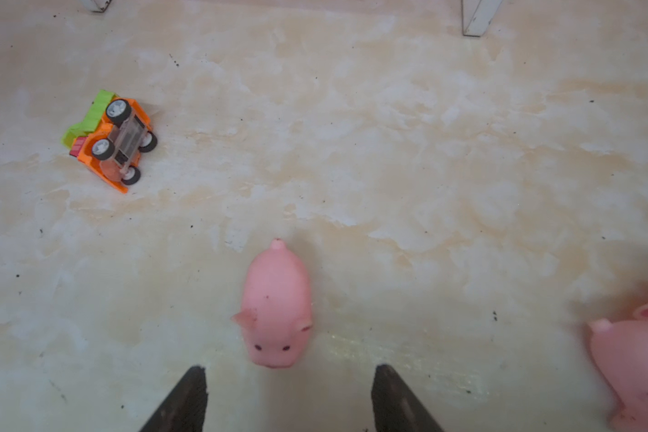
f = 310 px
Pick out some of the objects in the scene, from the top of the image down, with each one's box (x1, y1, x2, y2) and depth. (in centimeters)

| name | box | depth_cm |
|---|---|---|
| orange toy truck | [71, 98, 158, 193] | 16.8 |
| pink pig toy | [232, 239, 312, 369] | 12.6 |

